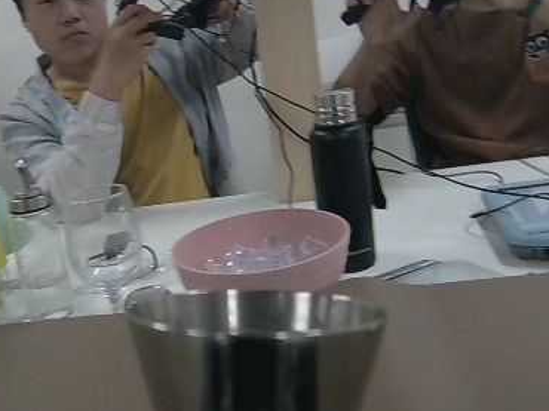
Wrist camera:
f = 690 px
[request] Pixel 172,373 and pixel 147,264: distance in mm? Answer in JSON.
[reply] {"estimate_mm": 884}
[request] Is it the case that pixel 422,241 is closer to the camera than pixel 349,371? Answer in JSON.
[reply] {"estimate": false}
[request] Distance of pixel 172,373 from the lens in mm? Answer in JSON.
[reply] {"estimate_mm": 113}
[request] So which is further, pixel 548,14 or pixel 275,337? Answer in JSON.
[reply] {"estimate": "pixel 548,14"}
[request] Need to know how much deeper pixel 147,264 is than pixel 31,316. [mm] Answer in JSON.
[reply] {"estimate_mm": 150}
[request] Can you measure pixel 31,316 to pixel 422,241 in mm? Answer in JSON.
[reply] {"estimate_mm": 518}
